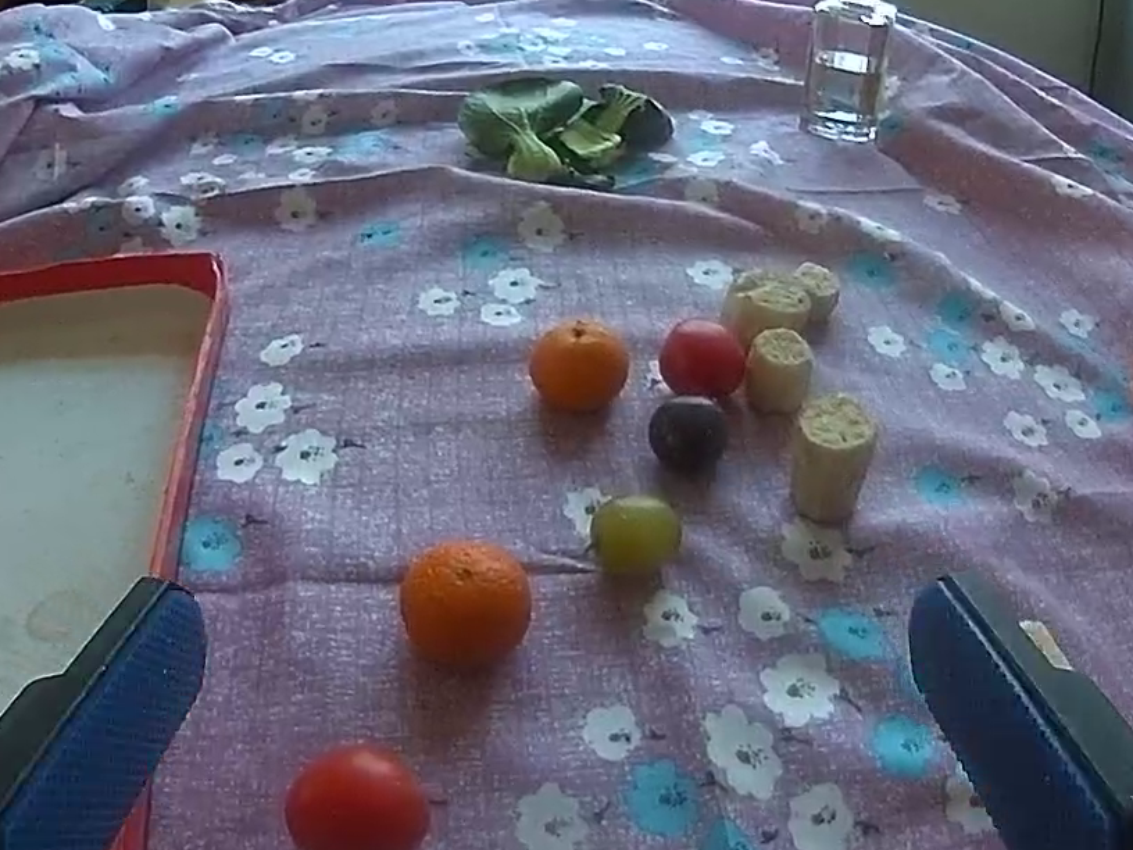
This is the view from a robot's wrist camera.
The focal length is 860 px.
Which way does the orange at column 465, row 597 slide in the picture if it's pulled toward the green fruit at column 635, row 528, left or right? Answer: Right.
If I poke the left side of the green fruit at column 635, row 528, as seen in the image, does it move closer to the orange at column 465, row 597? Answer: No.
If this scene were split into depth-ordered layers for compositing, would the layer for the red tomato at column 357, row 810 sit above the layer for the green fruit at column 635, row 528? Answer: Yes.
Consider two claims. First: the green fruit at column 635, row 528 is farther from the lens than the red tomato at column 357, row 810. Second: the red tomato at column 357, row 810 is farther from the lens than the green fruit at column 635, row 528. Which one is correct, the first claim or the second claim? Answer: The first claim.
